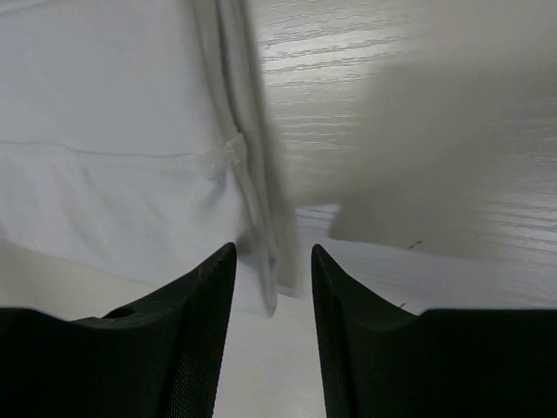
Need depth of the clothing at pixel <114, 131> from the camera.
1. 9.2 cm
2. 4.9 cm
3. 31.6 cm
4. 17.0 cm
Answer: 4
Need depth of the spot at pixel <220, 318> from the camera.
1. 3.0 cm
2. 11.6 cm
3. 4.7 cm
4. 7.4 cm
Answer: 2
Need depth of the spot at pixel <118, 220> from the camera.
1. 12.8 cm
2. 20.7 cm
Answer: 2
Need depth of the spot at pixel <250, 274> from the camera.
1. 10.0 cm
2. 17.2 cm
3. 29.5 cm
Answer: 2
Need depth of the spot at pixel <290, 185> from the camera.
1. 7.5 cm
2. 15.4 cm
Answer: 2
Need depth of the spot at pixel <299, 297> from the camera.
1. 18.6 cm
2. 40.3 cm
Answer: 1
